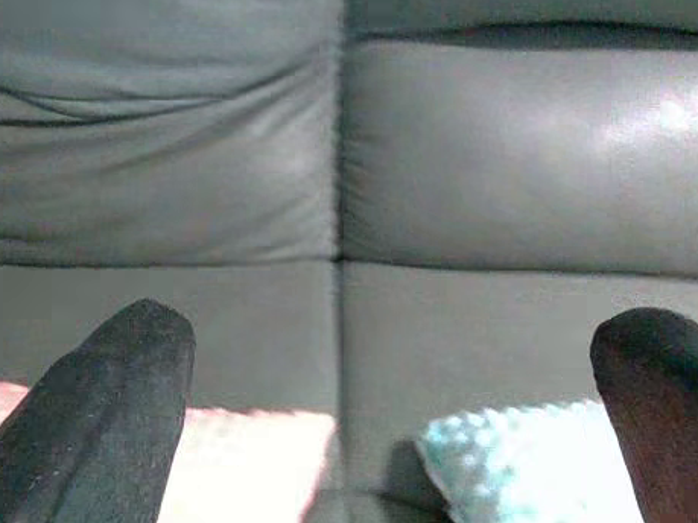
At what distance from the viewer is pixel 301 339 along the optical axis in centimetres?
57.8

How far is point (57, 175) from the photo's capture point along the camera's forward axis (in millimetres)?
599

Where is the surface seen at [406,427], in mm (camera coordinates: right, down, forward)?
(46, 135, 496)

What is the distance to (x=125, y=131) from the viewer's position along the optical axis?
0.60 m

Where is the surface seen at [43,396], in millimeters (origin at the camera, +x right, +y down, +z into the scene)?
(-35, 15, 69)

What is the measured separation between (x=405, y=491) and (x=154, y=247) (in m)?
0.36

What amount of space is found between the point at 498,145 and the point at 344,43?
19.5cm

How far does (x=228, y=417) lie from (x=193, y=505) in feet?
0.28

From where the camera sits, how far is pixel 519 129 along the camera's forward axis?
64.3cm

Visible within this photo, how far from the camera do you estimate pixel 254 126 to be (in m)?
0.64

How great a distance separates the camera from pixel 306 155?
66.6cm

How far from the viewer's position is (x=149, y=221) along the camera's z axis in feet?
2.05

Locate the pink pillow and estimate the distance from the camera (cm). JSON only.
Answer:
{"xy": [236, 479], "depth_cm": 34.3}

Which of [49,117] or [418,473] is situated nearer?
[418,473]

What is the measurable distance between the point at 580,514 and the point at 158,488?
312mm

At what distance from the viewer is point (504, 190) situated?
648 millimetres

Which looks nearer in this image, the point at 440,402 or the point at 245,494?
the point at 245,494

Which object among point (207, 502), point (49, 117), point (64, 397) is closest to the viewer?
point (64, 397)
